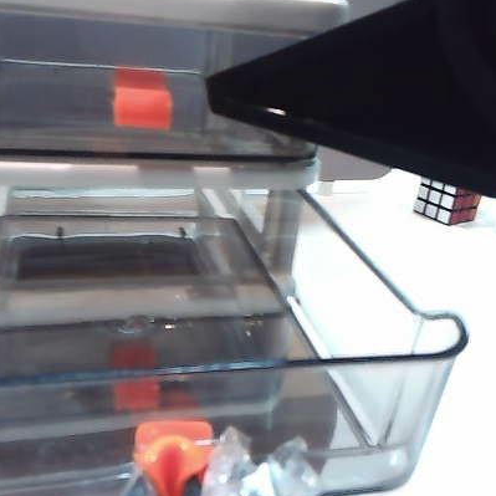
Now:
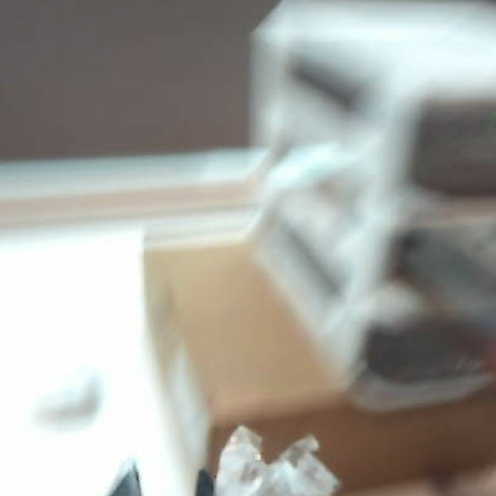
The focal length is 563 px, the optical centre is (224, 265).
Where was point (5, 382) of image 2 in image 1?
out of view
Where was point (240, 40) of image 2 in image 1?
hidden
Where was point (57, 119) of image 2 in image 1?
out of view
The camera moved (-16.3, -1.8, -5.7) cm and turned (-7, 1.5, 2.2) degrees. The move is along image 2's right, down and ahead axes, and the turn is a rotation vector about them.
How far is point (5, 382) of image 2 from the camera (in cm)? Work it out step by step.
Match in image 1: out of view, so can't triangulate
Depth by eye ≈ 38.2 cm
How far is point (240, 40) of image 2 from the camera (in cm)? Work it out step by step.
Match in image 1: hidden, so can't triangulate
Depth by eye ≈ 64.7 cm
